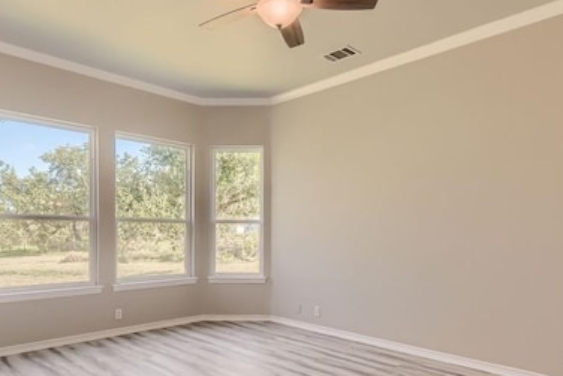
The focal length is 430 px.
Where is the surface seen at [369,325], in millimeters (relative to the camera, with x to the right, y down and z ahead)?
(987, 1577, 4724)

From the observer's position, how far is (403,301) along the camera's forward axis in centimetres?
446

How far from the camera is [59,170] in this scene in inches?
184

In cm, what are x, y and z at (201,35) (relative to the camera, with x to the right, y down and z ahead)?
(-76, -140, 413)

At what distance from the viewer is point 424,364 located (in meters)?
3.97

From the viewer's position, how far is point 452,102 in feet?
14.1

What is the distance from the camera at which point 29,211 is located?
4399 mm

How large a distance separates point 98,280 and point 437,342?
3.81 m

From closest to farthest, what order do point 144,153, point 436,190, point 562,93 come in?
point 562,93 → point 436,190 → point 144,153

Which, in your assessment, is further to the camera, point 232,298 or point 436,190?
point 232,298

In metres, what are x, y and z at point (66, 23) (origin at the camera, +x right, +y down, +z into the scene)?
(-1.92, -1.44, 3.88)

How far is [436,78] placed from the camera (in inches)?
175

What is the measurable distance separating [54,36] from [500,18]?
406 cm

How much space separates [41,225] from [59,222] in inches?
7.5

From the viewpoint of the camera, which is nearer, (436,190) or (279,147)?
(436,190)

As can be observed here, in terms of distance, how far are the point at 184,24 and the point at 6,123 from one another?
7.06ft

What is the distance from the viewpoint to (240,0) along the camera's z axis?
11.8 feet

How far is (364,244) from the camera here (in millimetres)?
4869

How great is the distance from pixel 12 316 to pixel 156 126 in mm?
2795

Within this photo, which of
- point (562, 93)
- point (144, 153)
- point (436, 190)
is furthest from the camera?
point (144, 153)

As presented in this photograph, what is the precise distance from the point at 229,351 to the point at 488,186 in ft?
9.83

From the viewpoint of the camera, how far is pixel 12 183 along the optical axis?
431 cm

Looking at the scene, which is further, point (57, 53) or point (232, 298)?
point (232, 298)
